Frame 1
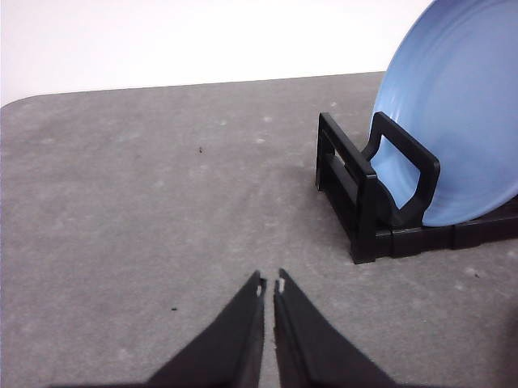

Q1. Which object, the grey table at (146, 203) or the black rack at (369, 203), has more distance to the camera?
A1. the grey table

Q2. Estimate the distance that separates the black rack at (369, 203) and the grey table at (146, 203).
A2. about 22 cm

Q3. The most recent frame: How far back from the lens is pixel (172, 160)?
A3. about 44 cm

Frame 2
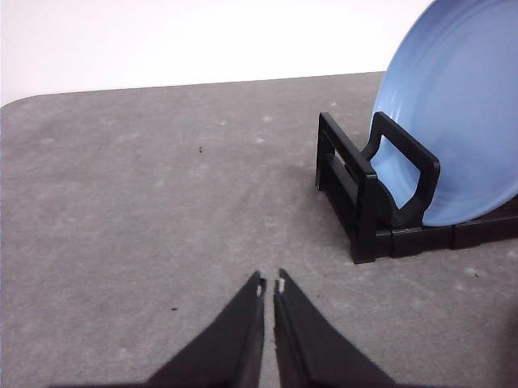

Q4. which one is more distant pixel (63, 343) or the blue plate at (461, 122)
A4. the blue plate at (461, 122)

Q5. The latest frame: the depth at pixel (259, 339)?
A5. about 10 cm

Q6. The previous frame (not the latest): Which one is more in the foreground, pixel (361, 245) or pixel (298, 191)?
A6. pixel (361, 245)

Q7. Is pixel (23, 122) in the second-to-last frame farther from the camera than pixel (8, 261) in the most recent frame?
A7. yes

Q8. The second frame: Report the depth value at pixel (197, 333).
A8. about 24 cm

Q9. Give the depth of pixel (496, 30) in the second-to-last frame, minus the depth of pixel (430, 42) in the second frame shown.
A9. -6 cm

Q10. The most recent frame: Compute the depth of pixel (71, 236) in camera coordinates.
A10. about 33 cm

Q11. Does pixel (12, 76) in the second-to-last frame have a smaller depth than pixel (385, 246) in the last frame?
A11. no

